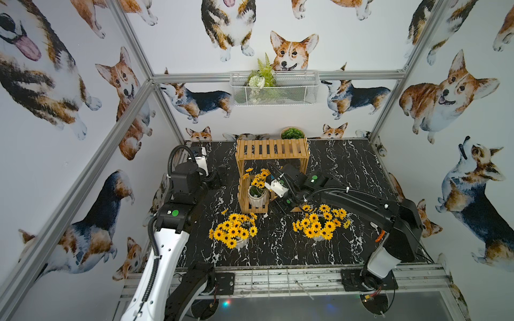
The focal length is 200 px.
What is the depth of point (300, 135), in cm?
111.1
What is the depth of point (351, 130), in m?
1.25
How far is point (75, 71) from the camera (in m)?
0.57
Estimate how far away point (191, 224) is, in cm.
48.2
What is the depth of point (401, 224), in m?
0.43
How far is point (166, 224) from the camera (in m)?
0.46
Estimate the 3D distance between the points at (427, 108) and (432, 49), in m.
0.23
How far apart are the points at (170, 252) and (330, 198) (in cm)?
40.0
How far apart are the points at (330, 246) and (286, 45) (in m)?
0.88
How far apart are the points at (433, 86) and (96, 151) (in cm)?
127.2
